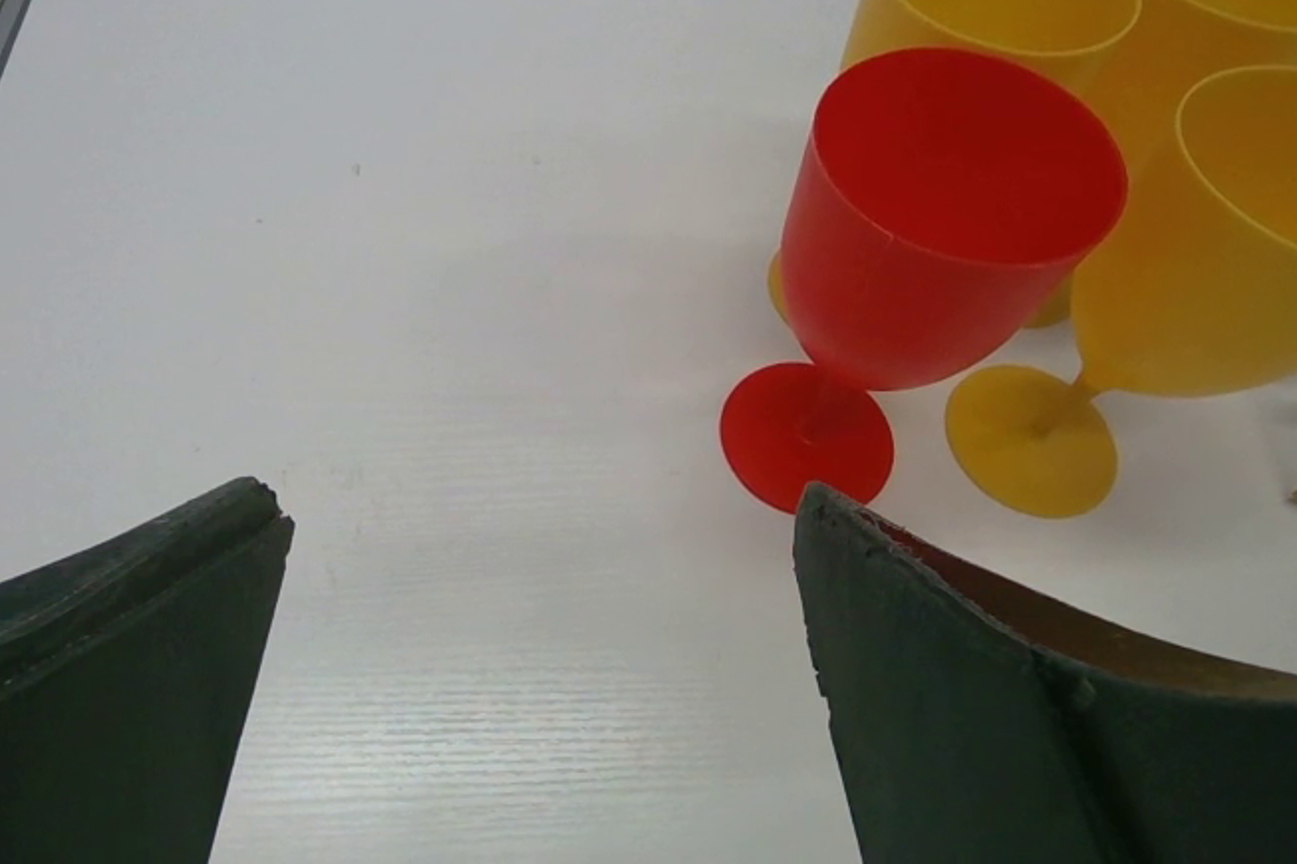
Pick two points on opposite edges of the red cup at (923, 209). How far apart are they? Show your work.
Actual size ≈ 17.9 cm
Opposite edges: (721, 438), (1041, 77)
Apparent size = √((1041 - 721)² + (438 - 77)²) = 482 px
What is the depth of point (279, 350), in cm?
38.2
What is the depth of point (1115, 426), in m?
0.382
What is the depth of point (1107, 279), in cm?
27.1
